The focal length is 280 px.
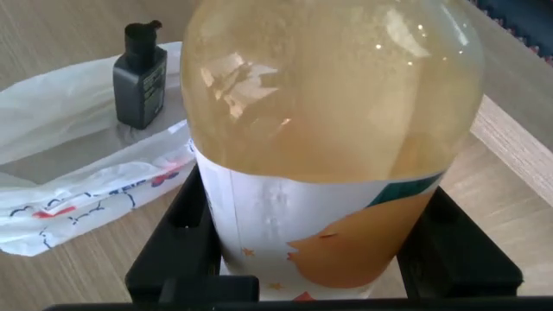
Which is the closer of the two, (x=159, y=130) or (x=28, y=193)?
(x=28, y=193)

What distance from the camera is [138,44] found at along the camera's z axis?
0.296 m

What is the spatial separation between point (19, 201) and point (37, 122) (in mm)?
98

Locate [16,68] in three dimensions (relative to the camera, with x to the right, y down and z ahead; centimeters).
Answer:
(-30.1, -9.7, 32.5)

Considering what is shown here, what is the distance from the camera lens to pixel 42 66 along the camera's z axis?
0.338 metres

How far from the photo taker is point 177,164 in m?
0.314

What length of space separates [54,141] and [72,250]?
0.444ft

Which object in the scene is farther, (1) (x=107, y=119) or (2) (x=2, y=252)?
(1) (x=107, y=119)

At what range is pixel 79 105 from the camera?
0.324 metres

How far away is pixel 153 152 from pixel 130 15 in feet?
0.887

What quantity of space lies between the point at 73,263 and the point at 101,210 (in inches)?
2.08

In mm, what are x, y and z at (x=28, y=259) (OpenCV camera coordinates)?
(-213, 93, 240)

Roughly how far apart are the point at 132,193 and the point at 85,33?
0.844 feet

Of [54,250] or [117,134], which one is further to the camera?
[117,134]

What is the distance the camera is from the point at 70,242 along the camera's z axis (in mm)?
258

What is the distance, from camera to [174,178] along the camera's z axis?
0.321 m

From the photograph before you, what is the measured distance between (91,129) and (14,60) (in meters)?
0.114

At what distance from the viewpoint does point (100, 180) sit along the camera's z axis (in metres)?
0.265

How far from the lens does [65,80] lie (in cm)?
31.0

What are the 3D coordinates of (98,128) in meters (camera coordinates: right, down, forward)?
(-0.220, -0.030, 0.348)

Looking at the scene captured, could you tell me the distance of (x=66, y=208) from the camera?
26.6cm
